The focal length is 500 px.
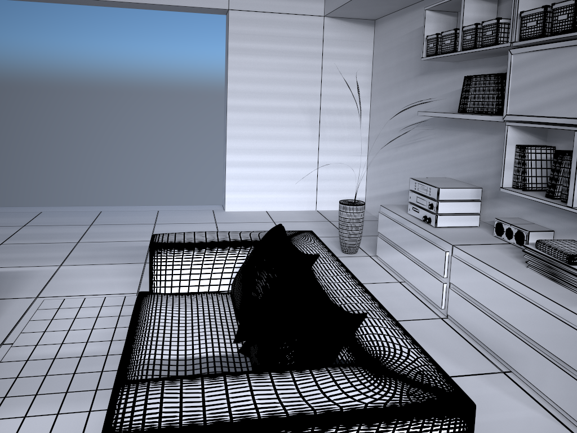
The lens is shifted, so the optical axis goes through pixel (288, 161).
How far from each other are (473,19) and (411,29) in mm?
1420

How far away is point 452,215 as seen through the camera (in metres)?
3.34

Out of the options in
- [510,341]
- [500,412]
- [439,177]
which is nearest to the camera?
[500,412]

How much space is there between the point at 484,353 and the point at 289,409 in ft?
5.86

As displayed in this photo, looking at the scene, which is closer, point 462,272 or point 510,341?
point 510,341

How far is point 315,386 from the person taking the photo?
126 centimetres

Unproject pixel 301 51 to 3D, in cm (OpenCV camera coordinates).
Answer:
(14, -123, 557)

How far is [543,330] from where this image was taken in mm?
2162

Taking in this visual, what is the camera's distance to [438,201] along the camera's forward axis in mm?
3309

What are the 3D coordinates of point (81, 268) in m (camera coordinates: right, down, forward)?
(-1.51, 0.78, 3.63)

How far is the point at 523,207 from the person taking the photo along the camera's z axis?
3.16 m

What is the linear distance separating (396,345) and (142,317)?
118cm

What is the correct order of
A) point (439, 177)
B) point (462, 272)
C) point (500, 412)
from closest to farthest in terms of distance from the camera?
1. point (500, 412)
2. point (462, 272)
3. point (439, 177)

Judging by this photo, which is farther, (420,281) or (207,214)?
(207,214)

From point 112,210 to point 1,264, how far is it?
73.9 inches

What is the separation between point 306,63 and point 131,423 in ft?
15.9

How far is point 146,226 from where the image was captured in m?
4.84

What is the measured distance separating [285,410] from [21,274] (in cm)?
296

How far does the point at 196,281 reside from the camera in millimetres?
2484

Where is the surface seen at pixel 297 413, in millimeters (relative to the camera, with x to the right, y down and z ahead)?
(20, 583, 1148)

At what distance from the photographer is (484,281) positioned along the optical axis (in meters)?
2.59

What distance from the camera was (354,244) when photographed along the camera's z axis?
4134mm

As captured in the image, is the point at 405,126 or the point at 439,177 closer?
the point at 439,177
